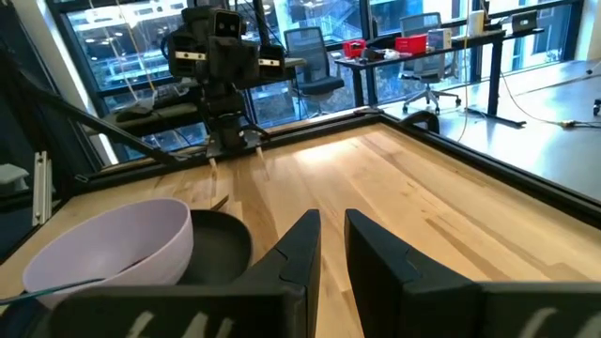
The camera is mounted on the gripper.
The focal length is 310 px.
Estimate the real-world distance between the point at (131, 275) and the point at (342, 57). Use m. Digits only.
3.20
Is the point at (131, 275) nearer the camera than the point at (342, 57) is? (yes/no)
yes
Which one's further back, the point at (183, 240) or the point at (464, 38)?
point at (464, 38)
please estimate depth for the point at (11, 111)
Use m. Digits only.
0.58
